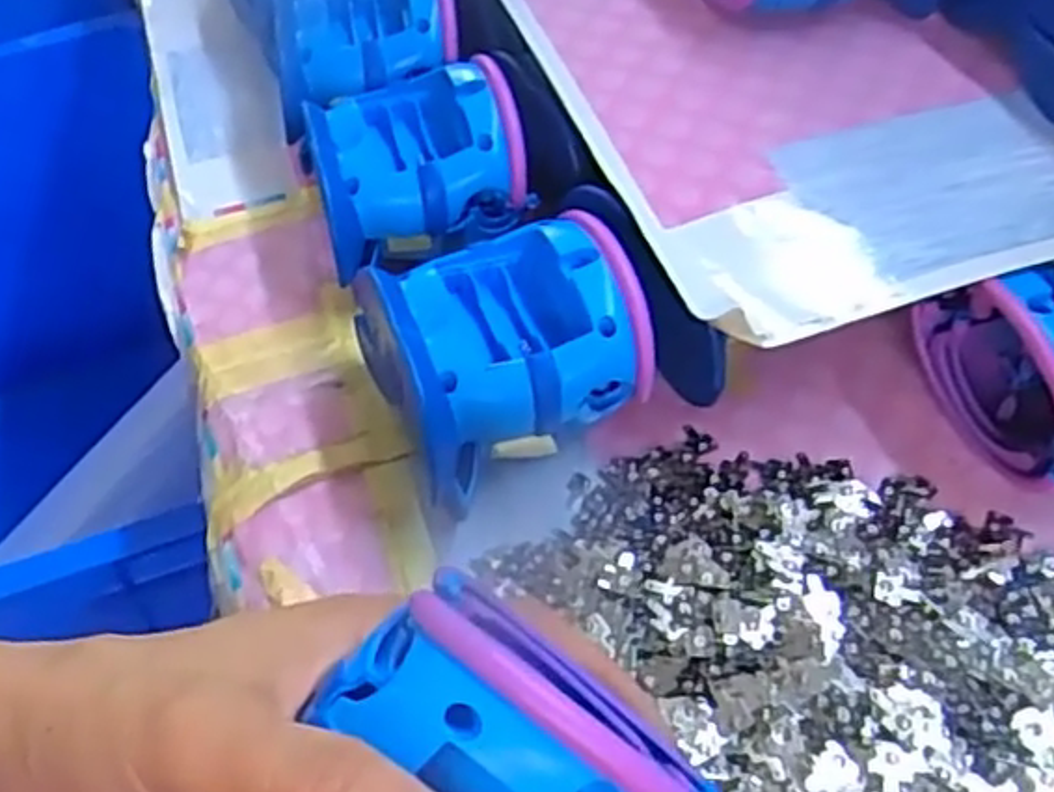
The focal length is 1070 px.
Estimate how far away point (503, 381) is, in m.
0.352
